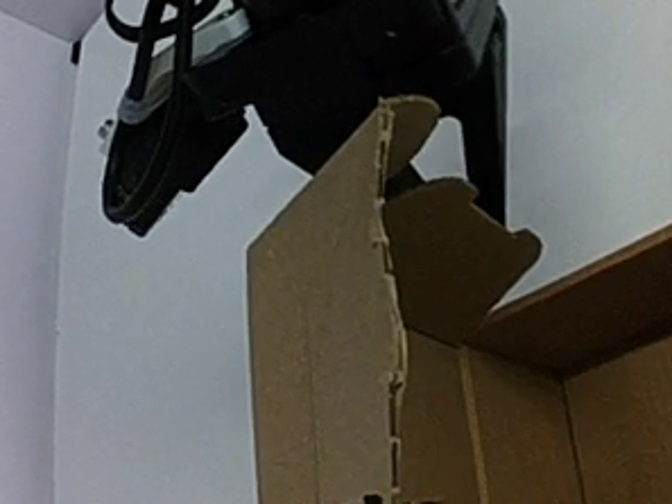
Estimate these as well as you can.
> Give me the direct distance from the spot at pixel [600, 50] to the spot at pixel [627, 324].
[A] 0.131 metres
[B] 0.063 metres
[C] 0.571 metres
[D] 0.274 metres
[A]
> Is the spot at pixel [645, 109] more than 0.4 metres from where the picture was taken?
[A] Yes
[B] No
[B]
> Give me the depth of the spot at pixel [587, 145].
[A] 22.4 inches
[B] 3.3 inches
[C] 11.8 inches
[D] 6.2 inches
[C]
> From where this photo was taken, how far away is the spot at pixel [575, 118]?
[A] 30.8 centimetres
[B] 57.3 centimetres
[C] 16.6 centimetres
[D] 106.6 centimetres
[A]
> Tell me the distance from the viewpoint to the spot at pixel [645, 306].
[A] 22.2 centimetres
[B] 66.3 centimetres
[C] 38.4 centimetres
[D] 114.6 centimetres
[A]
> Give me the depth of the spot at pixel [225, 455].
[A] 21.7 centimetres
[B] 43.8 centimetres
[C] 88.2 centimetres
[B]
